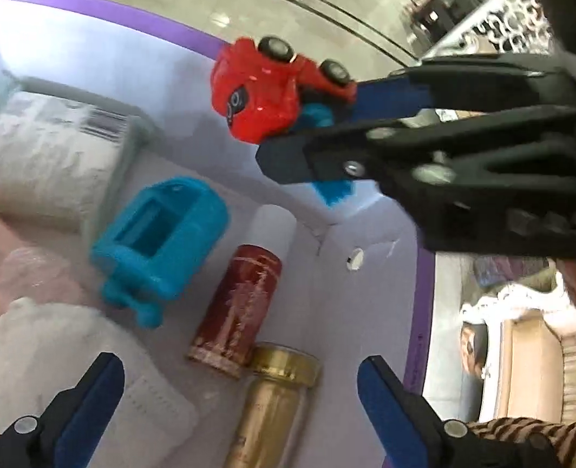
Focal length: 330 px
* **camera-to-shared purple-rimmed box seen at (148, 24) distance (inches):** 5.5
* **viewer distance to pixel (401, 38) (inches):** 100.1
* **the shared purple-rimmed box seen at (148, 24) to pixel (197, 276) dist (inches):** 6.3
